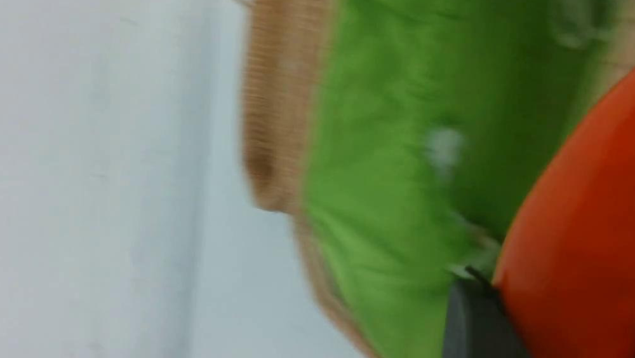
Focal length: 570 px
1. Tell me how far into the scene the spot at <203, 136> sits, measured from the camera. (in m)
0.616 m
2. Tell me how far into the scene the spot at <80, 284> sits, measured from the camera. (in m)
0.592 m
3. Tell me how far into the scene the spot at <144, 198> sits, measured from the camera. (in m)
0.600 m
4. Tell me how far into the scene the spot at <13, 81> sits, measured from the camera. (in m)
0.476 m
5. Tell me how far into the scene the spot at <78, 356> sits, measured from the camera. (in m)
0.624 m
